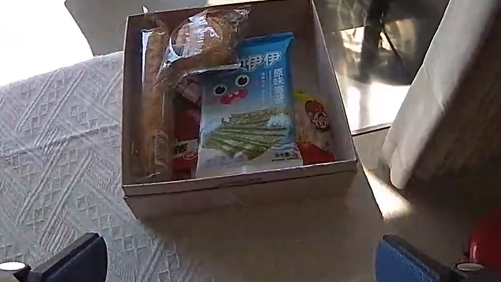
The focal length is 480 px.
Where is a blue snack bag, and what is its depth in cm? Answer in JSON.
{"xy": [246, 130], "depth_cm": 40.8}
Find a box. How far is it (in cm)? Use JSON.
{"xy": [150, 199], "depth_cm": 39.5}
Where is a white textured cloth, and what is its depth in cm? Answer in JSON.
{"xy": [15, 170], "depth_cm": 45.9}
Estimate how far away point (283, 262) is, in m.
0.406
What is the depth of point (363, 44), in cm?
121.1
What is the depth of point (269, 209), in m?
0.432
